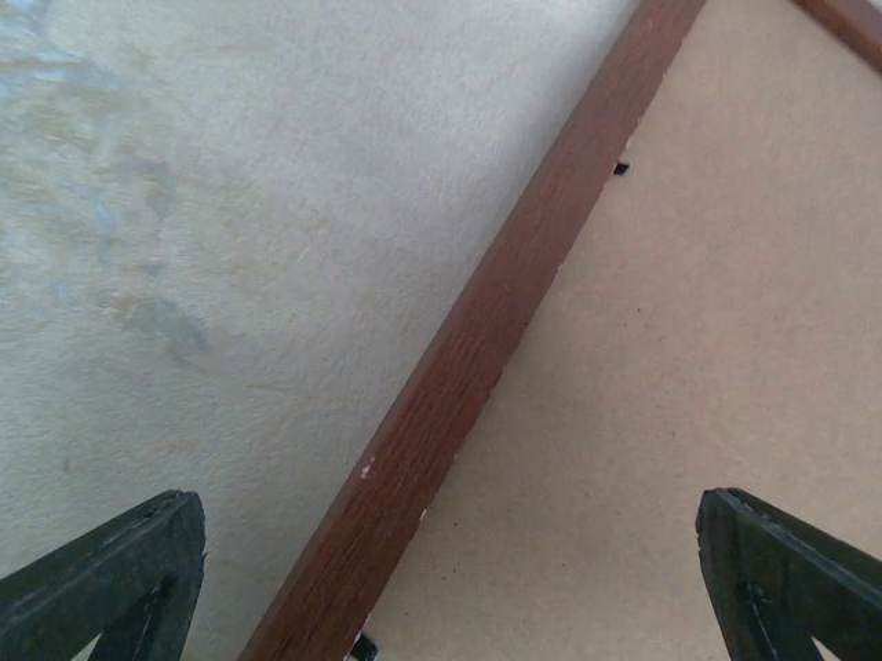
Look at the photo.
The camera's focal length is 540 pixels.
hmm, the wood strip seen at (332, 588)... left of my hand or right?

left

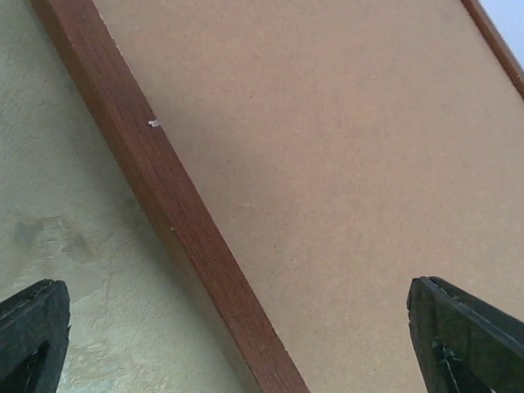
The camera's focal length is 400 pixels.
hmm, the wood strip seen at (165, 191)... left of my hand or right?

left

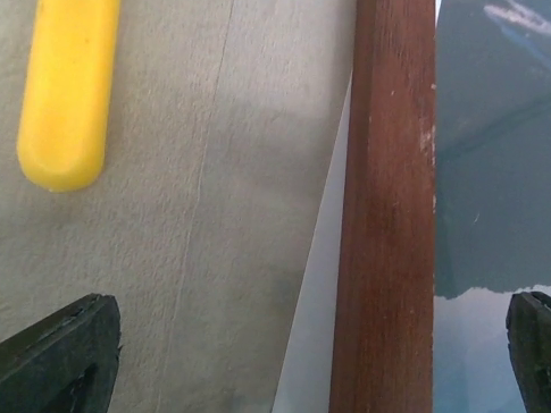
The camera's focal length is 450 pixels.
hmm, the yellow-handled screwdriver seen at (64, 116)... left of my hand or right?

left

